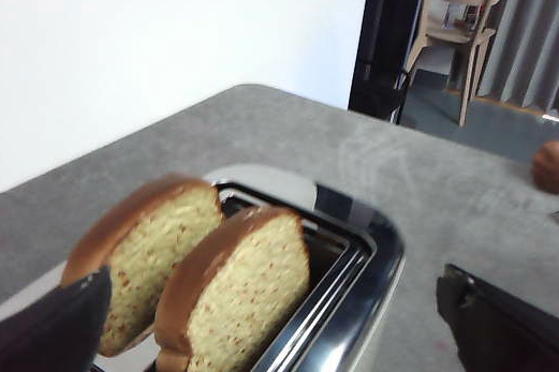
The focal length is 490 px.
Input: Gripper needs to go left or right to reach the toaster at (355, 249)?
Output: right
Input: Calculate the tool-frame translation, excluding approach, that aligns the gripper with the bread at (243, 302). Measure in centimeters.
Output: left: 1.6 cm; down: 6.3 cm
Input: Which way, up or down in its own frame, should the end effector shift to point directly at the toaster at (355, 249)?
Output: down
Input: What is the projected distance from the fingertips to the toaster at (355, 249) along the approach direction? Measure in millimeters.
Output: around 148 mm
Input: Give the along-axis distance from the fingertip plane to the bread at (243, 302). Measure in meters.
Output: around 0.083 m
